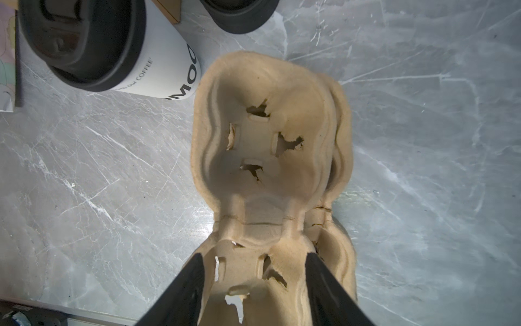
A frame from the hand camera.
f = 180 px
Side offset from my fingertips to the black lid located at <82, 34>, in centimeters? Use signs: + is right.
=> -10.2
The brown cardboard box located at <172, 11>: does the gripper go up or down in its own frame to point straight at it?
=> up
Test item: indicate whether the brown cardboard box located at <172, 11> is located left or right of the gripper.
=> left
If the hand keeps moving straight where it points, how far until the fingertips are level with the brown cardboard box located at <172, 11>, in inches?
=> 7.8
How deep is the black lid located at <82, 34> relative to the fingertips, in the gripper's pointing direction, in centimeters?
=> 6.2
